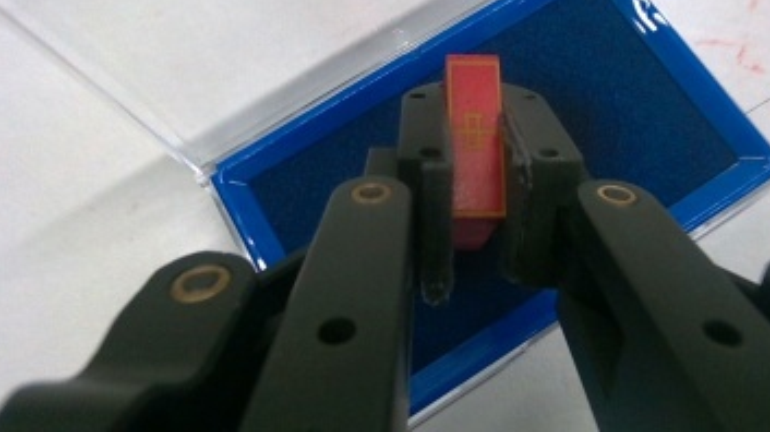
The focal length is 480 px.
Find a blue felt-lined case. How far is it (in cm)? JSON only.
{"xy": [640, 94], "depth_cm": 13.0}
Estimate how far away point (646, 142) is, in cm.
12.7
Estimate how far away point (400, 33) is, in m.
0.154
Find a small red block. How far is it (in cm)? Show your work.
Location: (476, 142)
Endpoints: (471, 54), (480, 244)
Apparent size = √((480 - 471)² + (244 - 54)²) = 190 px
True size ≈ 4.3 cm
Distance = focal length · true size / apparent size = 480 · 4.3 / 190 = 10.9 cm
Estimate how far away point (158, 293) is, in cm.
6.1
